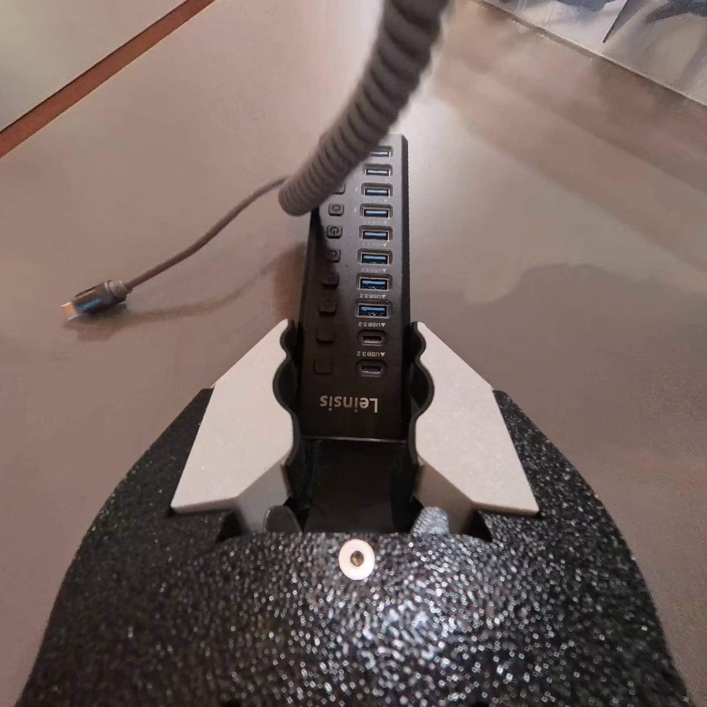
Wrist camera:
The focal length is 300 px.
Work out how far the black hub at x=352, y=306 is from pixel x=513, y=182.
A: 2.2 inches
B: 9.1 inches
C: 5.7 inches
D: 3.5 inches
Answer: C
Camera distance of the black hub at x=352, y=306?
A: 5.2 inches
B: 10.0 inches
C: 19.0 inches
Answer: A
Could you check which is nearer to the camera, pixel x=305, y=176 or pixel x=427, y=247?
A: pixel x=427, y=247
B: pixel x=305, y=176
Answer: B
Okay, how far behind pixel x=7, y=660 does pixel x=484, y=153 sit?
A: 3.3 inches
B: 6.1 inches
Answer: A
